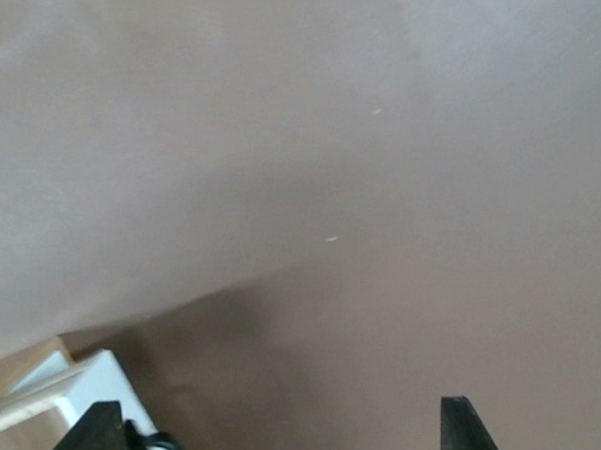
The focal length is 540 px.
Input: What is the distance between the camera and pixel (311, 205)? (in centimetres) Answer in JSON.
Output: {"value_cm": 55.5}
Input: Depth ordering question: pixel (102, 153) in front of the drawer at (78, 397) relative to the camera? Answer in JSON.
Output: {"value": false}
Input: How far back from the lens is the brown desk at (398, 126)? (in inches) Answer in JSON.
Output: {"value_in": 20.8}
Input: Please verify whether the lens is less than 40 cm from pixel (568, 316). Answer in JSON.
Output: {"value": false}
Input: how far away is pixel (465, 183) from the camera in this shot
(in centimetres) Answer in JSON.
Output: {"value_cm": 53.5}
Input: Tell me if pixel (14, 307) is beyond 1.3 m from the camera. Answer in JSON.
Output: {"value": false}
